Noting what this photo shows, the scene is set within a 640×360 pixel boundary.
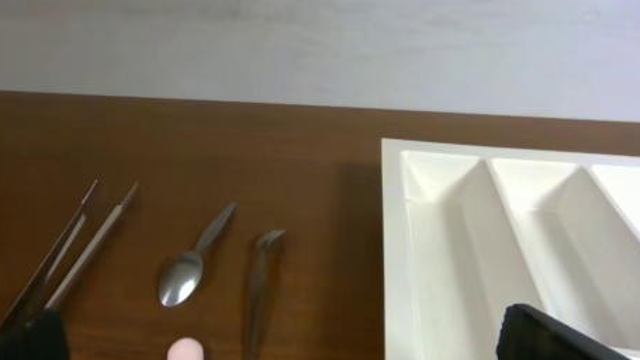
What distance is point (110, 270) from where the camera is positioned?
1.127 feet

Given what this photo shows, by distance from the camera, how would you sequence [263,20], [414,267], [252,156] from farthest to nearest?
[263,20] → [252,156] → [414,267]

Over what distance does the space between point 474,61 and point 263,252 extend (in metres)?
0.376

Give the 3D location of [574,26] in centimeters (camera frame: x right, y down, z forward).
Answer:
(29.6, -18.0, 54.7)

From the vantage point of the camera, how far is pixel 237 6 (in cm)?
55.5

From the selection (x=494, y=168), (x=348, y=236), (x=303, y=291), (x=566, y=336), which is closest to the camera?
(x=566, y=336)

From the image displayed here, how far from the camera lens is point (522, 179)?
42.1cm

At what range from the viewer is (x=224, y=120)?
22.64 inches

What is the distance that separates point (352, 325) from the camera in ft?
1.028

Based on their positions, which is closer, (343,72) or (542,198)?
(542,198)

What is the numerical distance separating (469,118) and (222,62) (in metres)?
0.328

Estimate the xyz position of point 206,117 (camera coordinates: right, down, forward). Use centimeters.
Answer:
(-14.8, -8.1, 58.2)

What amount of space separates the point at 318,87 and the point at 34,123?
36.7 cm

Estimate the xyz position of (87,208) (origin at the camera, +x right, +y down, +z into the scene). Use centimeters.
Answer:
(-21.5, 2.7, 40.8)

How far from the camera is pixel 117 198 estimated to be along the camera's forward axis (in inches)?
16.62

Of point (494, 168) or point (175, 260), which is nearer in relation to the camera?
point (175, 260)

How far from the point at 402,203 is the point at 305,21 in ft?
1.016

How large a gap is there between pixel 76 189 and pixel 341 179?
0.264m

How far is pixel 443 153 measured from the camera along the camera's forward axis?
0.423 metres

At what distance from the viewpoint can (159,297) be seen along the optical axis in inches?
12.77

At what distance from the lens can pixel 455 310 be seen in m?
0.332

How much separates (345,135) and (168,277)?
28.6cm

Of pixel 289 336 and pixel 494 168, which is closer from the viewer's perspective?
pixel 289 336
